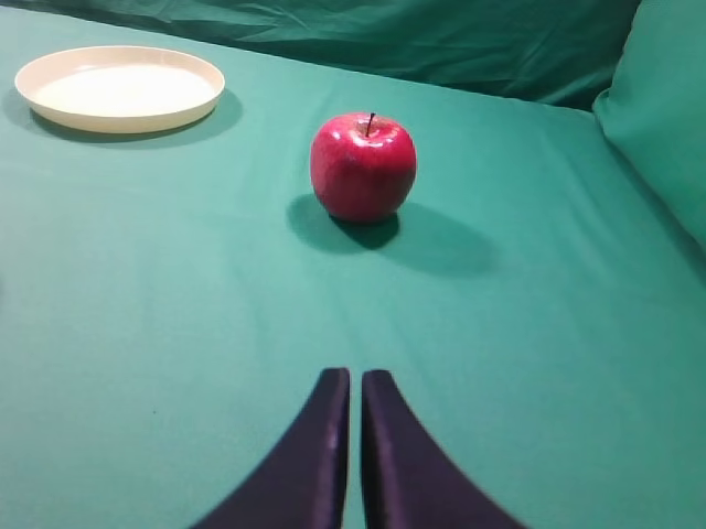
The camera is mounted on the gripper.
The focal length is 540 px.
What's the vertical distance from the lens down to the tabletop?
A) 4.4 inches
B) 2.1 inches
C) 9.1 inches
C)
